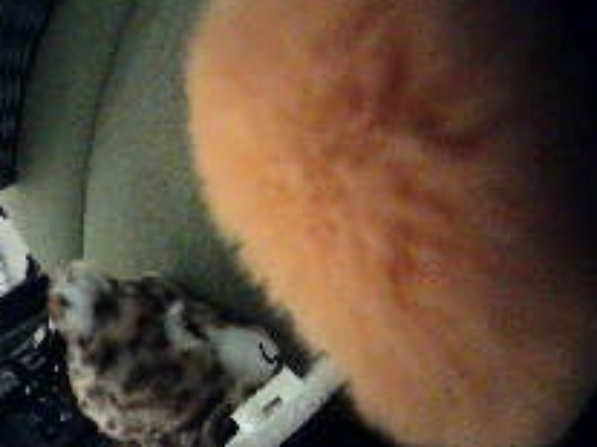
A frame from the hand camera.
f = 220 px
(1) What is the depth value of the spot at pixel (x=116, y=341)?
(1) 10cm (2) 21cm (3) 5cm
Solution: 3
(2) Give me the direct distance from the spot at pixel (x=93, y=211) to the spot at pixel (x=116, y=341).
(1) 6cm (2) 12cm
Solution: 2
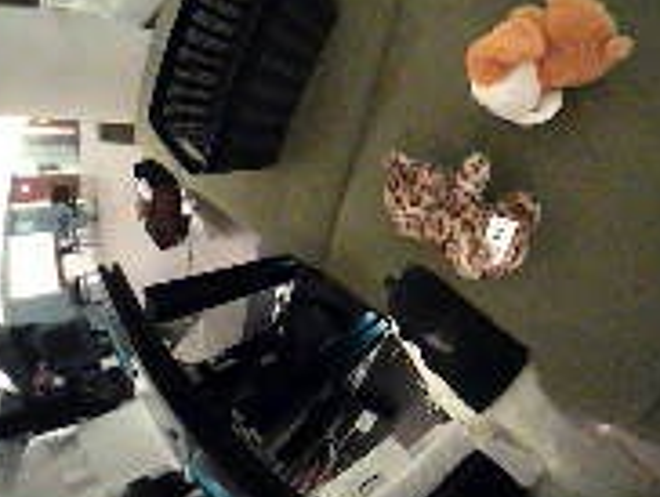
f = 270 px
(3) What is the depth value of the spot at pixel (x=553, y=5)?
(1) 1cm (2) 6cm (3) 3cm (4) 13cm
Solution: 4
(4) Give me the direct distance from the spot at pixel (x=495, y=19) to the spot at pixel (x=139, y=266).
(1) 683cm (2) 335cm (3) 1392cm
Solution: 2
